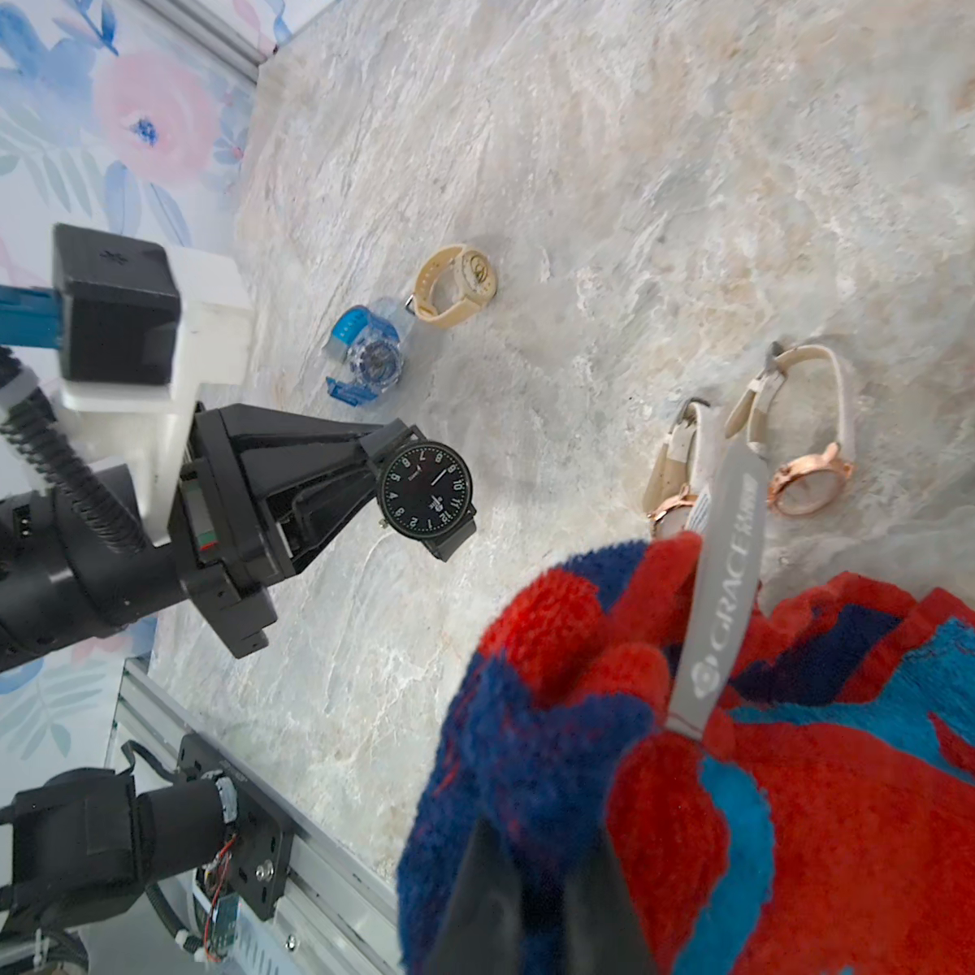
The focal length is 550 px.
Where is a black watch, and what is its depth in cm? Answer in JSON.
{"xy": [426, 478], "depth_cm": 23.4}
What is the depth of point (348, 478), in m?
0.248
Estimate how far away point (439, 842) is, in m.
0.072
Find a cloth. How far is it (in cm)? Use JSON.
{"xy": [897, 814], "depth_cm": 13.1}
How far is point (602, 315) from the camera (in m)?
0.312
